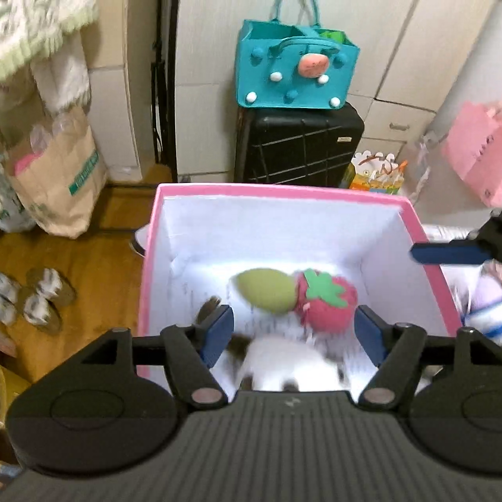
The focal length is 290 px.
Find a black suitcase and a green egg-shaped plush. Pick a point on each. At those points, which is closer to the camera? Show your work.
Black suitcase: at (300, 146), depth: about 77.8 cm
Green egg-shaped plush: at (267, 288), depth: about 24.9 cm
Comparison: 24.9 < 77.8
Answer: green egg-shaped plush
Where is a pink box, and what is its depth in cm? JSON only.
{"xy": [152, 251], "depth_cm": 15.9}
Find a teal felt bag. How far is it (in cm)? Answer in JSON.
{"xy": [294, 75], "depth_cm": 62.6}
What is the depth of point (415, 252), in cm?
19.4
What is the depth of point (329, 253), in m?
0.28
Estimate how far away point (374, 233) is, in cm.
26.8
